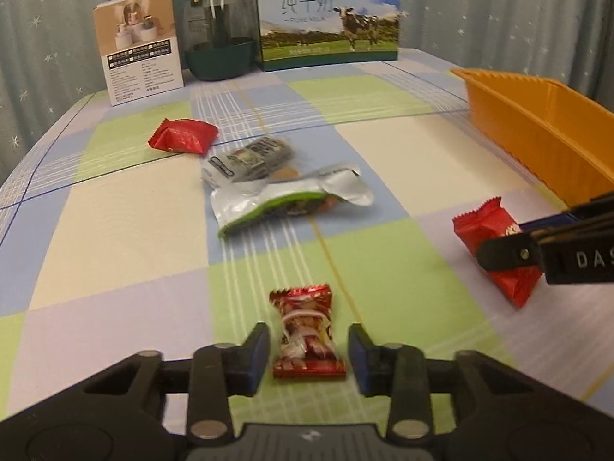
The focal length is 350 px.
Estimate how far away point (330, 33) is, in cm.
53.5
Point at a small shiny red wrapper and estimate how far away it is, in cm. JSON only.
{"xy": [195, 136], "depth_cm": 31.9}
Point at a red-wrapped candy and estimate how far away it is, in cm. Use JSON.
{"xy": [308, 354], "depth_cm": 15.6}
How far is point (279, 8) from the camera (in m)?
0.48
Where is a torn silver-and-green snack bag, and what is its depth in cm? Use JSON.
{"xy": [241, 203], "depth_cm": 23.5}
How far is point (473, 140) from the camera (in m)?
0.35
